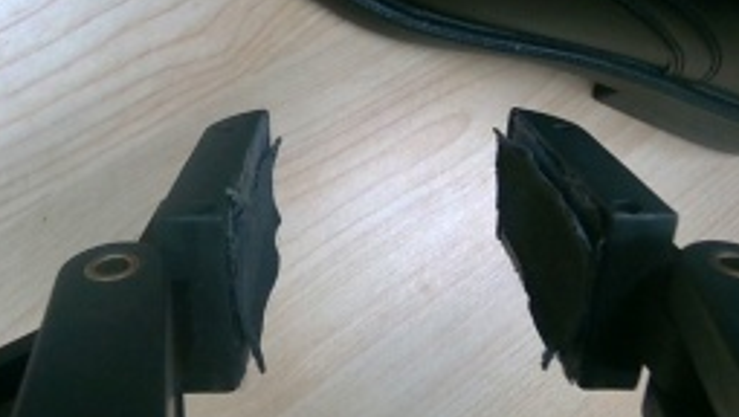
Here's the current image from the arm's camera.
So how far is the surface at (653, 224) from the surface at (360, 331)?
13.3 cm.
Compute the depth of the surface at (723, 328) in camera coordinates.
6.5 cm.
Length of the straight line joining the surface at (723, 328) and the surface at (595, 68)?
14.6 cm.
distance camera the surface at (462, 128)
20.9 cm.
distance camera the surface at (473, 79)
21.0 cm.
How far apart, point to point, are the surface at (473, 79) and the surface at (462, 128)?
1.7 cm.
